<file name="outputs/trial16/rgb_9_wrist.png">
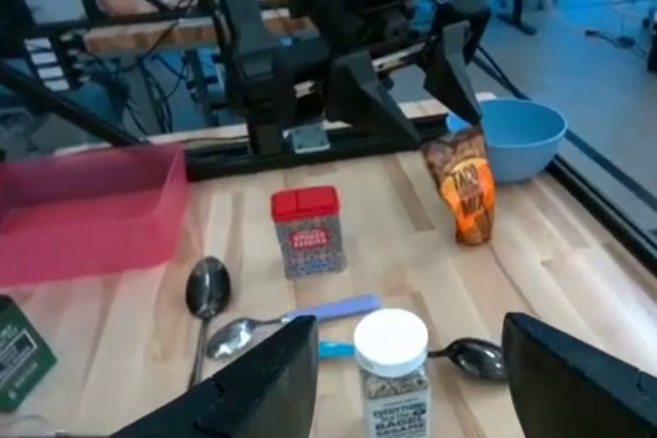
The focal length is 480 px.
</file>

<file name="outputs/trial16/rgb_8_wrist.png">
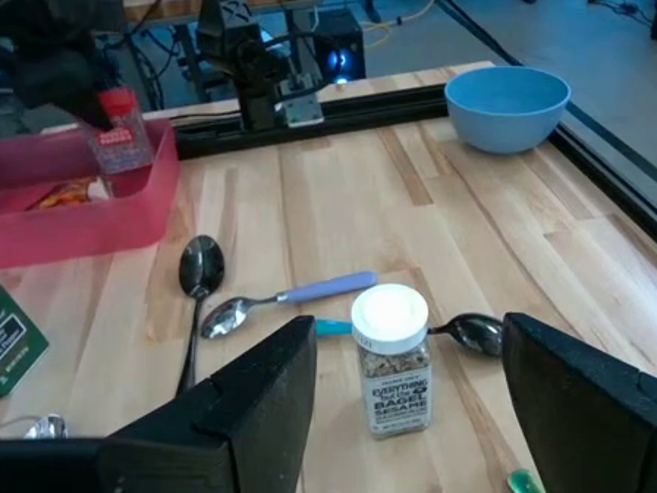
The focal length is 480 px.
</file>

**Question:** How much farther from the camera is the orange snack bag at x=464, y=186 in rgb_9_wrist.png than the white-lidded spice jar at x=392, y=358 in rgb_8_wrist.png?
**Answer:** 22.2 centimetres

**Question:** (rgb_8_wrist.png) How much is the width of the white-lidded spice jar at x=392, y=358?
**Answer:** 4.2 centimetres

